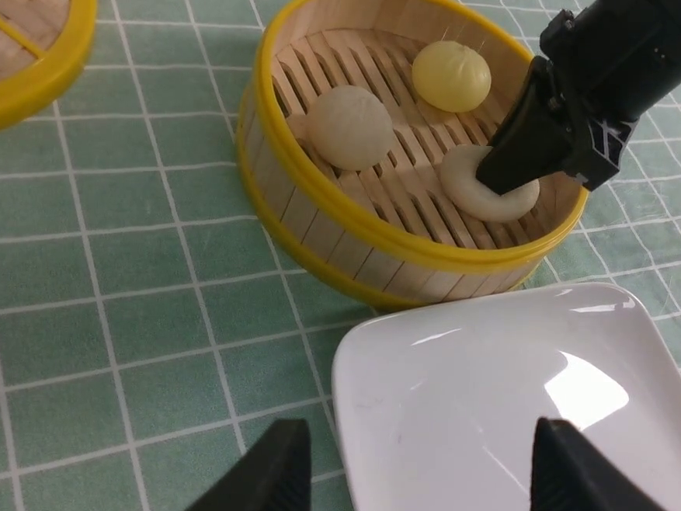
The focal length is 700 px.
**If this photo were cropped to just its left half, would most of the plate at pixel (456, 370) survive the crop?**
no

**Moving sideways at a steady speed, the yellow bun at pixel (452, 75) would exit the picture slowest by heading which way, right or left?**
left

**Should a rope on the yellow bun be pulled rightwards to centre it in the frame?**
no

